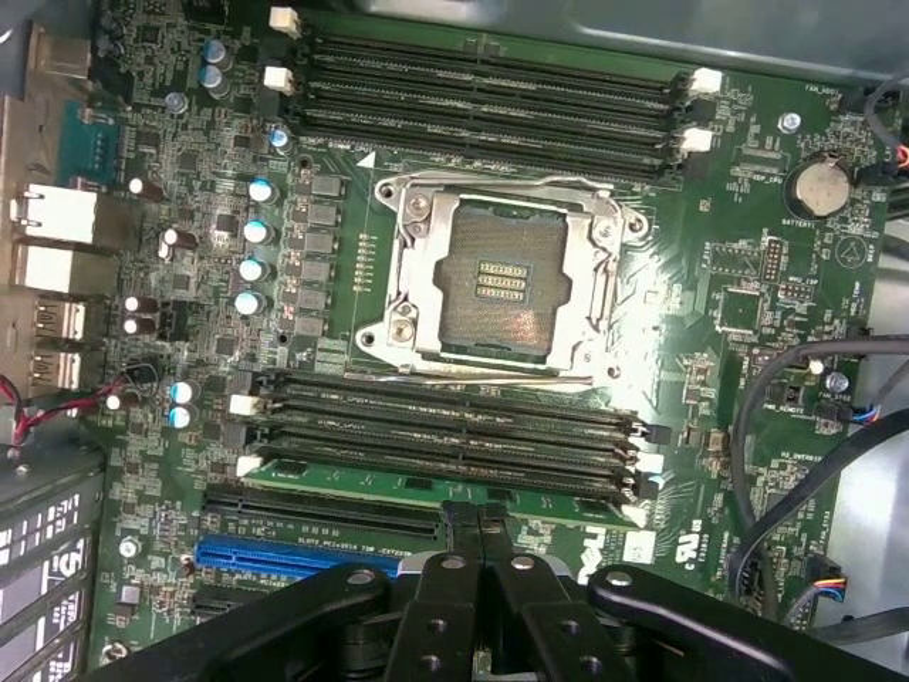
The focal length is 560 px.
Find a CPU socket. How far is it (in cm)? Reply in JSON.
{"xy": [503, 276], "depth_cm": 20.9}
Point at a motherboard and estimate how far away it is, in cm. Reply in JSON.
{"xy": [443, 263], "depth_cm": 20.8}
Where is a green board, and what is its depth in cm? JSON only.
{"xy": [733, 280], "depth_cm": 21.3}
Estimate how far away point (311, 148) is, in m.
0.208
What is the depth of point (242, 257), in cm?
21.1
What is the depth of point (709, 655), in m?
0.085
